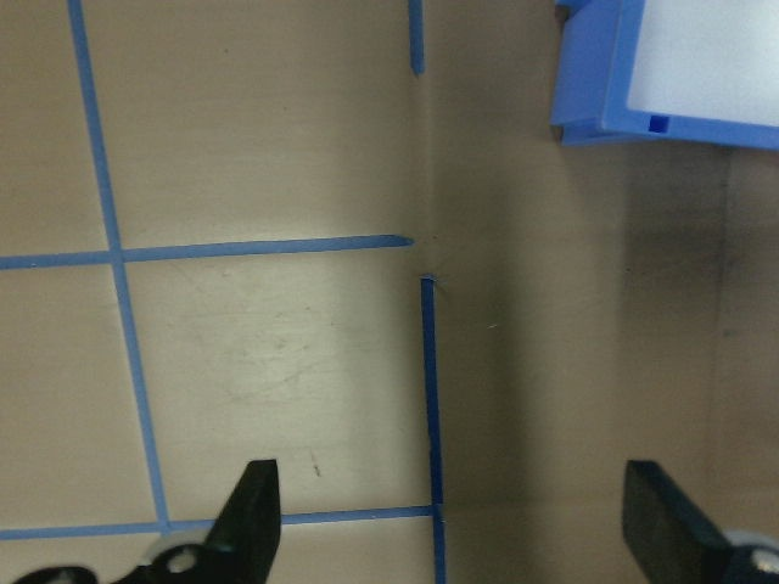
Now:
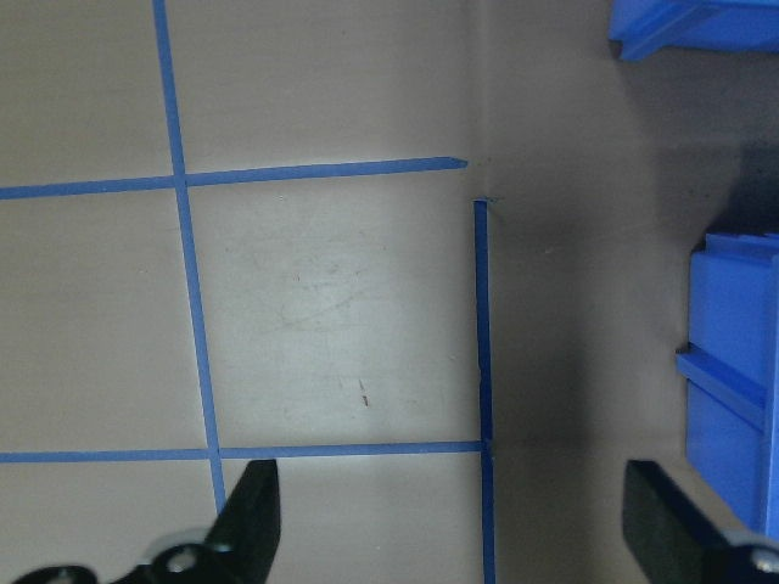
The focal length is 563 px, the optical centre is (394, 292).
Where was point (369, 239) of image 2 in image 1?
[316, 314]
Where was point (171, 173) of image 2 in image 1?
[106, 248]
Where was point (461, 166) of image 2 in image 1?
[407, 243]
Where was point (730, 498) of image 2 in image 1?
hidden
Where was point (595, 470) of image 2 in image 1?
[539, 528]
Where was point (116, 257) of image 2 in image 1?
[50, 334]
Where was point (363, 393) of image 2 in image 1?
[314, 464]
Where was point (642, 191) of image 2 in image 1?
[582, 268]
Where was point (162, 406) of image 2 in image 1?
[106, 482]
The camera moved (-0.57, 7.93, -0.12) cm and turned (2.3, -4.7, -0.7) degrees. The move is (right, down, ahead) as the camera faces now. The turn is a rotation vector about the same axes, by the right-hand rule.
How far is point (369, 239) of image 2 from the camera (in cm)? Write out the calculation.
Match in image 1: (316, 314)
Lens distortion: small
With the camera's turn undone = (316, 314) rotated by (-2.3, 4.7, 0.7) degrees = (362, 336)
Parallax in y = 336 - 239 = 97 px
Pixels from centre = 336 - 292 = 44 px
Depth = (focal length × move down - pixels from centre × move ahead) / parallax = (563 × 7.93 - 44 × (-0.12)) / 97 = (4464.59 - (-5.28)) / 97 = 4469.87 / 97 = 46.1 cm
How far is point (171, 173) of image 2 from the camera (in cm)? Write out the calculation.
Match in image 1: (106, 248)
Lens distortion: small
With the camera's turn undone = (106, 248) rotated by (-2.3, 4.7, 0.7) degrees = (163, 269)
Parallax in y = 269 - 173 = 96 px
Pixels from centre = 269 - 292 = -23 px
Depth = (focal length × move down - pixels from centre × move ahead) / parallax = (563 × 7.93 - (-23) × (-0.12)) / 96 = (4464.59 - 2.76) / 96 = 4461.83 / 96 = 46.5 cm
